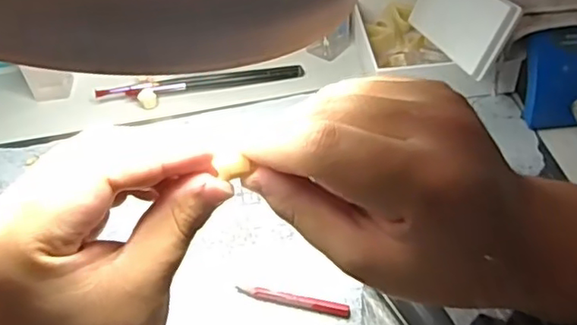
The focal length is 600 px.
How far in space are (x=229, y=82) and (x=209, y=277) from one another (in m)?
0.216

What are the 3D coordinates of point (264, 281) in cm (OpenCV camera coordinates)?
(-1.6, 8.1, 40.6)

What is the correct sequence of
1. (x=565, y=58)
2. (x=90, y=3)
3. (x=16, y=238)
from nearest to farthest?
1. (x=90, y=3)
2. (x=16, y=238)
3. (x=565, y=58)

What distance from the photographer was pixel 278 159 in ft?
0.690

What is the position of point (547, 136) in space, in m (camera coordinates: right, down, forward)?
(0.214, -0.022, 0.491)

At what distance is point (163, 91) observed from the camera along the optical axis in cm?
55.2

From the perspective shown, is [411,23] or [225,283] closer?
[225,283]

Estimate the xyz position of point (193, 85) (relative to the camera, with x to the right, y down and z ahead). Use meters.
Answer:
(-0.088, -0.072, 0.556)

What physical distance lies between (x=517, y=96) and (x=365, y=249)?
1.167 feet

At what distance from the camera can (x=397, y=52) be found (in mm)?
575

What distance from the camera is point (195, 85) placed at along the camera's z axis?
0.557 metres

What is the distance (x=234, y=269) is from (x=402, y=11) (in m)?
0.314

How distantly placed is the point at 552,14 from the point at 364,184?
0.351 meters

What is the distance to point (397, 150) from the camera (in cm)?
19.6

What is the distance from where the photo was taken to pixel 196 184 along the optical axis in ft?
0.754

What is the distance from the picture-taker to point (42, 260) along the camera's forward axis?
20.2cm

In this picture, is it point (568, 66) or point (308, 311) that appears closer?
point (308, 311)

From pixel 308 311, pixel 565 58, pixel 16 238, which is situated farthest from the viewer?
pixel 565 58

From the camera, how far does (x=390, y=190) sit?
0.644 ft

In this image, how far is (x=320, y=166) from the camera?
0.199 m

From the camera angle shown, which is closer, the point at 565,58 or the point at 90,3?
the point at 90,3

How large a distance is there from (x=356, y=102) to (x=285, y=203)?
4.9cm

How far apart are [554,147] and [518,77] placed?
72 mm
